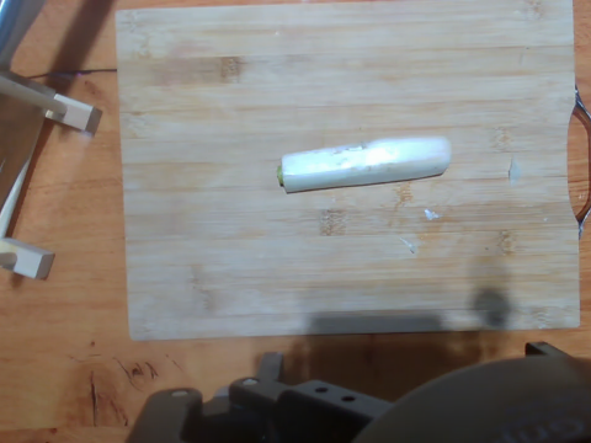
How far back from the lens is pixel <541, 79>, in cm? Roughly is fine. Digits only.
40

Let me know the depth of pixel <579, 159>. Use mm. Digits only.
418

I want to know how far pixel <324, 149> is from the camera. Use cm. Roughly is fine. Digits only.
41

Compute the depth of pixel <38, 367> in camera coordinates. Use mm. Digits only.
430

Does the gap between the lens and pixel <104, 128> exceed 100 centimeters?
nope

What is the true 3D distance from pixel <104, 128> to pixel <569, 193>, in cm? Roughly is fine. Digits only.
36

